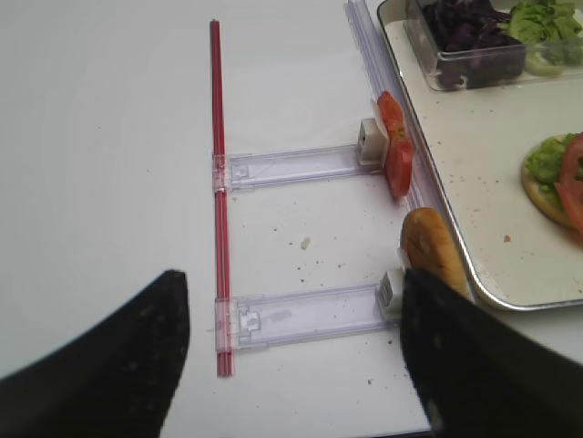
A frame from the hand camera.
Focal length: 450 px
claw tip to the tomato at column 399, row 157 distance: 25.1 cm
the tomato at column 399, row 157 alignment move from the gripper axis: 8.5 cm to the right / 2.8 cm down
